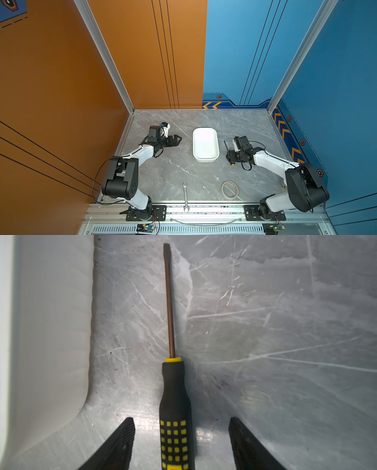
**Align with the white bin at <51, 337>: left or right?**
left

**How far to the left or right of where the gripper is pointing is the screwdriver at <175, 395>?**
left by 0.6 cm

**Along the line the hand is pointing, how far ahead of the fingertips does the white bin at <51, 337> lie?**
2.2 cm

**Approach-axis distance from fingertips to the screwdriver at <175, 395>, please.**
1.4 cm

